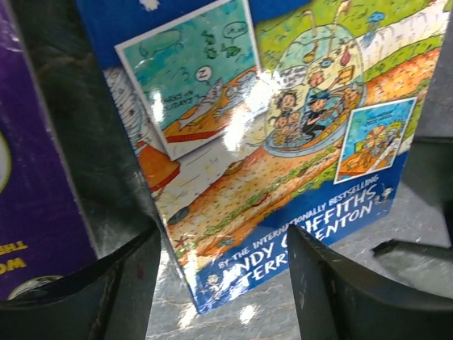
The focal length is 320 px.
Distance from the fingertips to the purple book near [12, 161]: 91 mm.
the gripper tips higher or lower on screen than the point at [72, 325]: Higher.
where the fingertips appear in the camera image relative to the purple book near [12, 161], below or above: Below.
